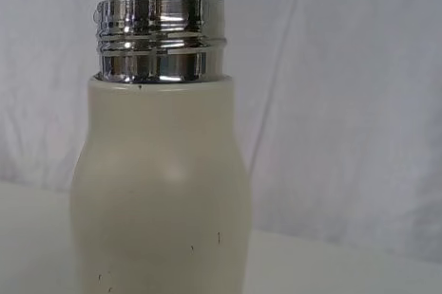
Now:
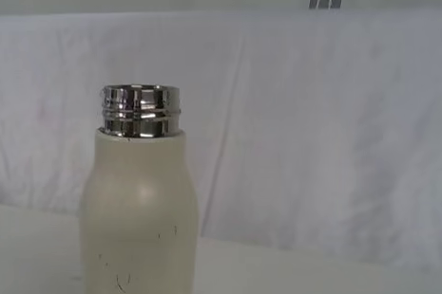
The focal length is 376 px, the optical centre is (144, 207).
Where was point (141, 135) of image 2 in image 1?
[160, 78]
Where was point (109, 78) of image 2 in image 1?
hidden
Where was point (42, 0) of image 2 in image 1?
out of view
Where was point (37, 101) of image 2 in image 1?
[51, 67]
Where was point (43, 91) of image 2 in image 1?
[57, 55]
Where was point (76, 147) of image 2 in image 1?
hidden
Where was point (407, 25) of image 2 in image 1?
out of view
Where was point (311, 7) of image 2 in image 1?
out of view
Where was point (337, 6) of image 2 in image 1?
out of view
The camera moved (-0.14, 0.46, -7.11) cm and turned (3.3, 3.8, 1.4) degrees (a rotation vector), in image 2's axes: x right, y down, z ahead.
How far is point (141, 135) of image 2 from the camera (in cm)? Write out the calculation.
Match in image 1: (160, 78)
Lens distortion: small
With the camera's turn undone = (160, 78) rotated by (-3.3, -3.8, -1.4) degrees = (132, 102)
Parallax in y = 102 − 135 = -33 px
Pixels from centre = 102 − 207 = -105 px
Depth = (focal length × move down − pixels from centre × move ahead) ÷ parallax = (376 × 0.46 − (-105) × (-7.11)) ÷ (-33) = (172.96 − 746.55) ÷ (-33) = -573.59 ÷ (-33) = 17.4 cm
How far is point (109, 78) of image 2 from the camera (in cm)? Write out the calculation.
Match in image 1: hidden, so can't triangulate
Depth ≈ 56.7 cm
